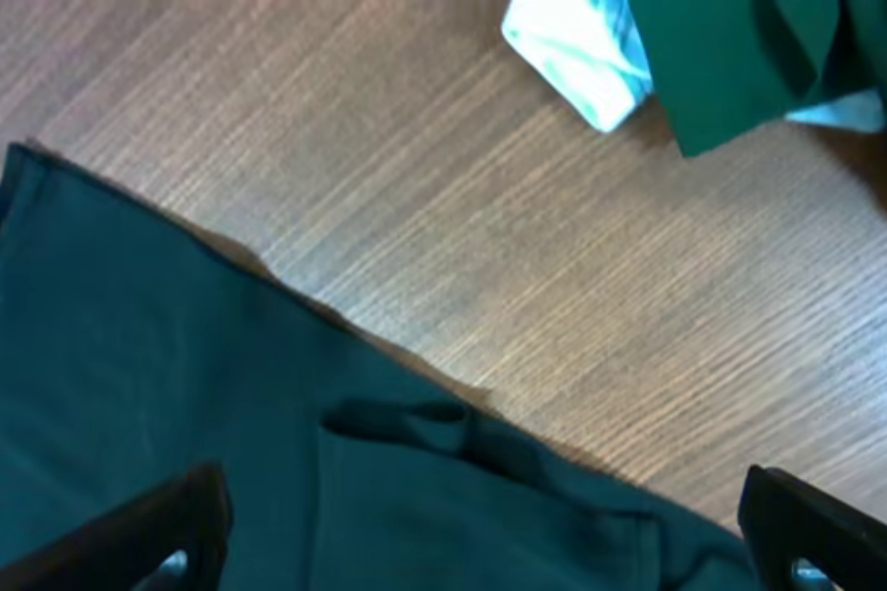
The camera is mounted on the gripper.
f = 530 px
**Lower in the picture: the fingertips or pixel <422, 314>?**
The fingertips

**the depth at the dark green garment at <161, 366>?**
0.233 meters

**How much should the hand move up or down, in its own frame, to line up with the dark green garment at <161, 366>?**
Down: 0.055 meters

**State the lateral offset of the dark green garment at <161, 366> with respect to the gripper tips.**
Left: 0.148 meters

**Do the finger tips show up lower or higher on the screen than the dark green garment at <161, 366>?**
Lower

